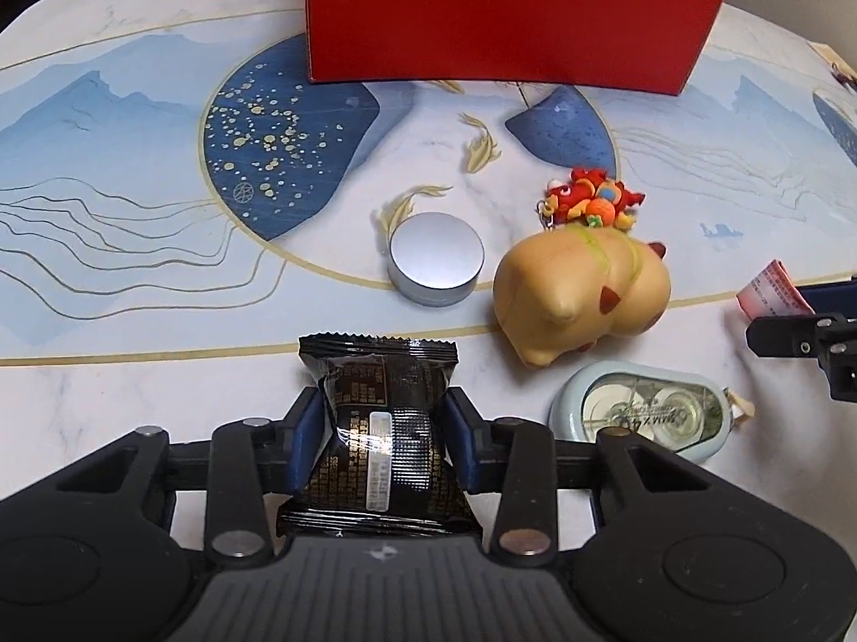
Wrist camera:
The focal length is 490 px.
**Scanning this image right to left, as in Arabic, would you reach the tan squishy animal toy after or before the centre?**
before

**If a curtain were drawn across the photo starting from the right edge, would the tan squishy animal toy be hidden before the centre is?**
yes

